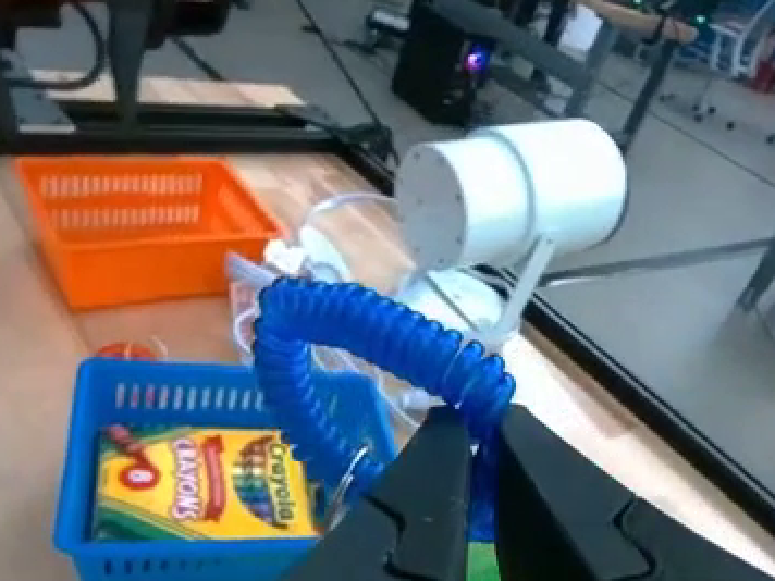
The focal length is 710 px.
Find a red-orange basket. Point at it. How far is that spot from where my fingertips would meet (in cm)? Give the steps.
Where the fingertips would meet: pixel (496, 449), depth ≈ 10.9 cm
Red-orange basket: pixel (140, 218), depth ≈ 54.3 cm
Forward = object depth - fingertip depth = 54.3 - 10.9 = 43.4 cm
Right of the fingertips ≈ -23.0 cm
Down from the fingertips ≈ -10.2 cm
Distance = √(forward² + right² + down²) = √(43.4² + (-23.0)² + (-10.2)²) = 50.2 cm
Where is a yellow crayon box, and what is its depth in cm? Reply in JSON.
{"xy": [199, 484], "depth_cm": 33.5}
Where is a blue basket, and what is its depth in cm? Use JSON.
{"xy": [140, 394], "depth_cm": 35.8}
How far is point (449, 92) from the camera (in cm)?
346.3
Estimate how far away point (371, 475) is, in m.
0.129
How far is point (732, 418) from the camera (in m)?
2.300
